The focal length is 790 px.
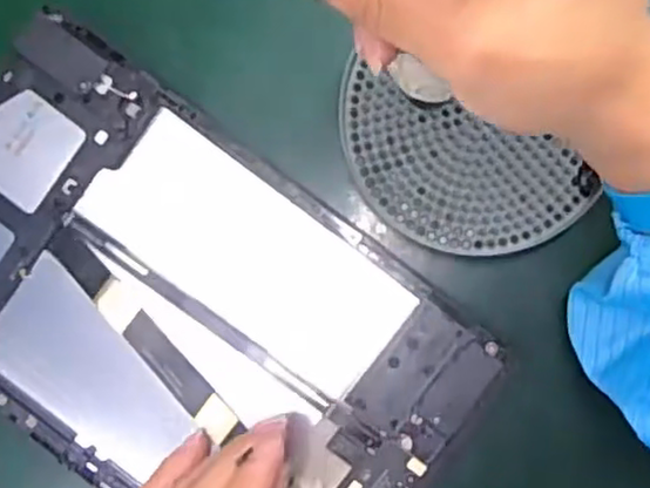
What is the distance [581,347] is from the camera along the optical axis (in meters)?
0.319

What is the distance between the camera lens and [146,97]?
0.328 meters

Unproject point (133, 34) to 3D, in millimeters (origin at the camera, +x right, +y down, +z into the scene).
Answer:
(-86, -92, 371)

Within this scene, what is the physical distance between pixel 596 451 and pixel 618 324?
6.4 centimetres

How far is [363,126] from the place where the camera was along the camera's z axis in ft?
1.121

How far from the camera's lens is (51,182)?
0.336 metres

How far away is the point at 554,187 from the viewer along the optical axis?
0.335m

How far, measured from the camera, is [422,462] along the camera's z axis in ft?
1.031

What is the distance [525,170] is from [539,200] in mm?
14

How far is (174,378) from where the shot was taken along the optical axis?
324mm

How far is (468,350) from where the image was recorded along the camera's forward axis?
0.316 metres

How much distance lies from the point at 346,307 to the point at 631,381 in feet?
0.557

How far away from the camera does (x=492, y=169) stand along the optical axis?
340 millimetres

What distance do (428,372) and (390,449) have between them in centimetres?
3.6

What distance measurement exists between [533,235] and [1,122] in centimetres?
22.7

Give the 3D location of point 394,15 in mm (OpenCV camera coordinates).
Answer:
(18, -56, 208)

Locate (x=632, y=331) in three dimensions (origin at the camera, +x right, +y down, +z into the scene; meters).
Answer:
(0.122, 0.035, 0.311)
